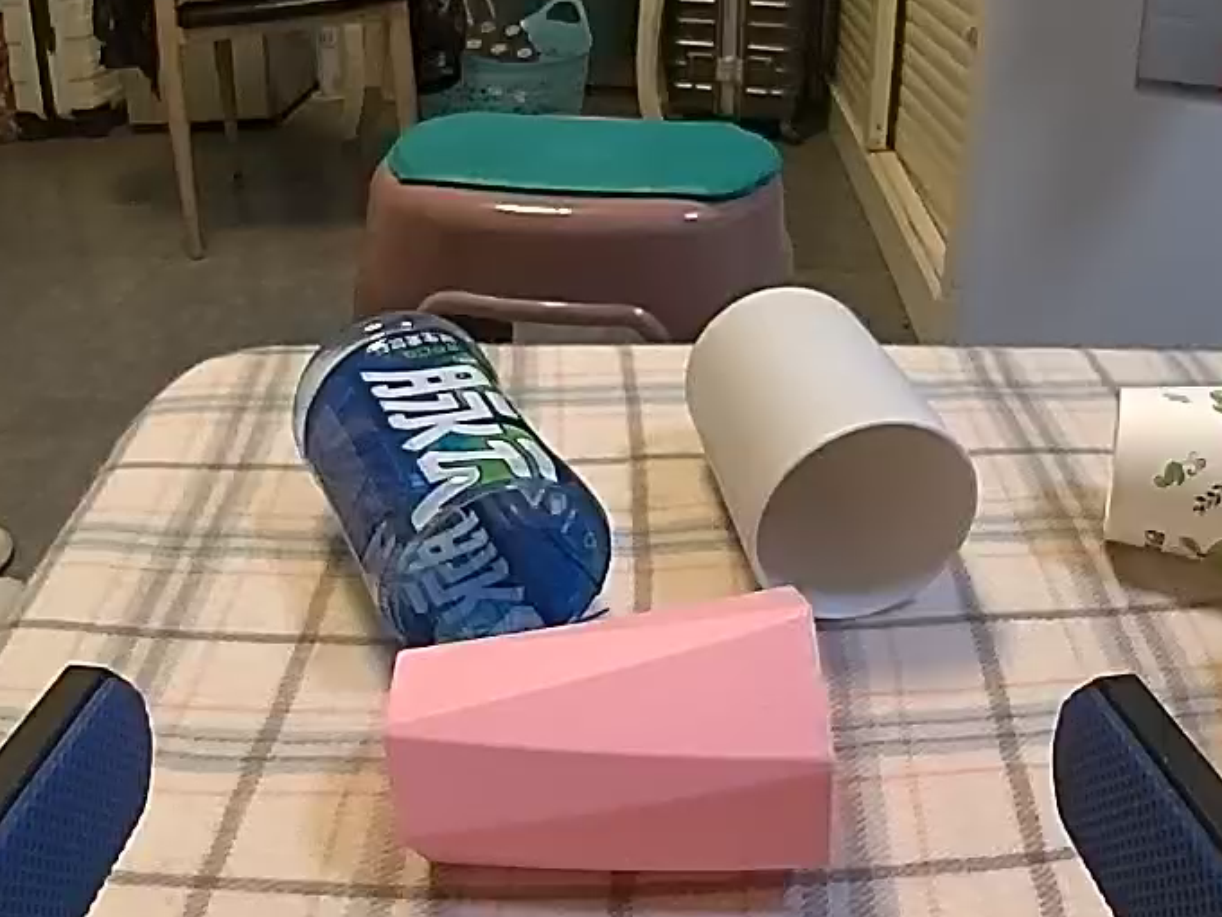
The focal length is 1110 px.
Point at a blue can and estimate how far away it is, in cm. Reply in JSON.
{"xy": [453, 495], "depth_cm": 27.6}
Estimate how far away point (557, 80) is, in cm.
199.8
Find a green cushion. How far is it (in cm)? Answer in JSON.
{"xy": [581, 159], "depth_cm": 85.5}
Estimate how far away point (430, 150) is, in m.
0.871
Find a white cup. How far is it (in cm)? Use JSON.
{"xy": [831, 477], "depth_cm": 30.5}
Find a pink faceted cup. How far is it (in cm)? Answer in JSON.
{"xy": [615, 741], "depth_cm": 22.0}
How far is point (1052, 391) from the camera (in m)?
0.443
